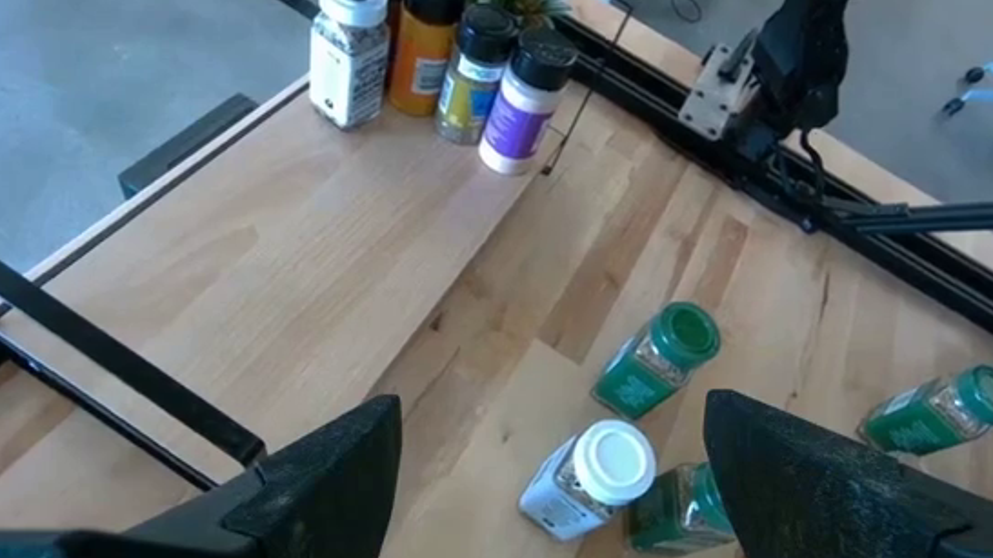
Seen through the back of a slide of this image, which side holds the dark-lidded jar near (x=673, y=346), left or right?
left
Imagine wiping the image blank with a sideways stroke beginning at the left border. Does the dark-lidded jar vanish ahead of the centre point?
no
